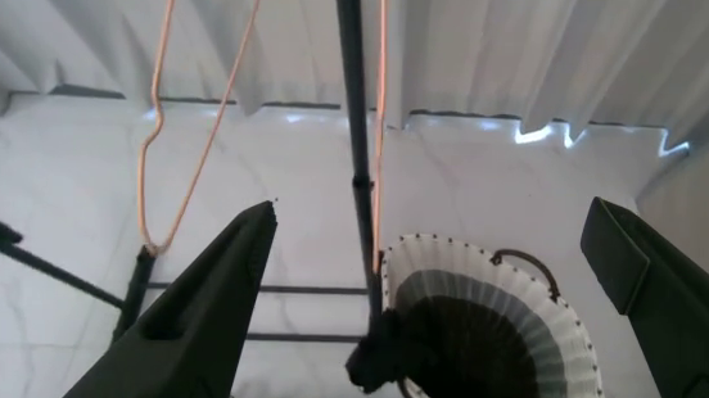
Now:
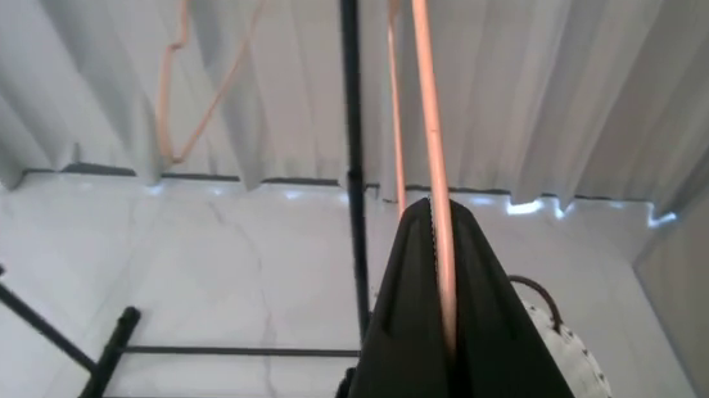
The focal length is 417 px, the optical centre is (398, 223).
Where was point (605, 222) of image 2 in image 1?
[615, 152]
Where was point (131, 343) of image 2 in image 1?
[152, 280]
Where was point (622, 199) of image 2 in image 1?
[636, 125]
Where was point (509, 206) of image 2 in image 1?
[518, 132]
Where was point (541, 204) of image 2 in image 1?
[551, 130]
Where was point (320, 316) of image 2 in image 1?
[328, 251]
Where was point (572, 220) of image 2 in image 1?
[581, 147]
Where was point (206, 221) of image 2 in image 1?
[207, 151]
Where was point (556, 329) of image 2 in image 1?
[554, 299]
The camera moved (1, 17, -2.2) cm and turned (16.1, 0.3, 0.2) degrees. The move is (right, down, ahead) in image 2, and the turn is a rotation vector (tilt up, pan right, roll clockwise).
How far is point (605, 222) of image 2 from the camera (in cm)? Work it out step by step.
Same point in image 1: (615, 152)
Lens distortion: small
Without the rotation = (615, 152) rotated by (-16.1, -0.3, -0.2) degrees = (610, 269)
Shift in y = 269 − 222 = 47 px
Pixels from centre = 269 − 223 = 46 px
Depth = (focal length × move down − pixels from centre × move ahead) / shift = (417 × 17 − 46 × (-2.2)) / 47 = (7089 − (-101.2)) / 47 = 7190.2 / 47 = 153.0 cm
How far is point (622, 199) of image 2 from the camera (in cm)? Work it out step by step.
Same point in image 1: (636, 125)
Lens distortion: small
Without the rotation = (636, 125) rotated by (-16.1, -0.3, -0.2) degrees = (627, 243)
Shift in y = 243 − 199 = 44 px
Pixels from centre = 243 − 223 = 20 px
Depth = (focal length × move down − pixels from centre × move ahead) / shift = (417 × 17 − 20 × (-2.2)) / 44 = (7089 − (-44)) / 44 = 7133 / 44 = 162.1 cm
